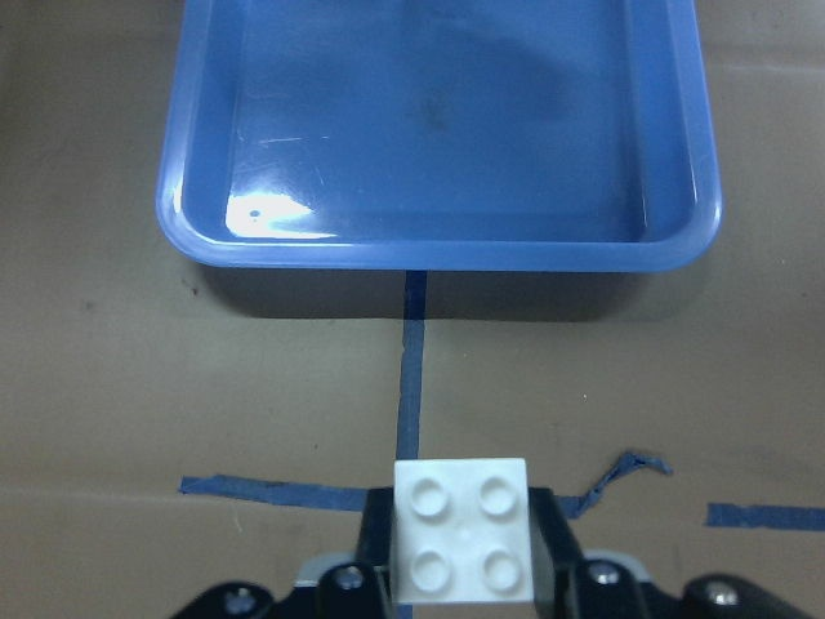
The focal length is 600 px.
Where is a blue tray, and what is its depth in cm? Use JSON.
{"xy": [365, 134], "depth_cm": 32.2}
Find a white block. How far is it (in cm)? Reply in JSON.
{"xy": [462, 519], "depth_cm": 14.4}
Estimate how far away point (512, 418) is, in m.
0.279
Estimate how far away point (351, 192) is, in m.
0.312
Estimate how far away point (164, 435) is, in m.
0.277
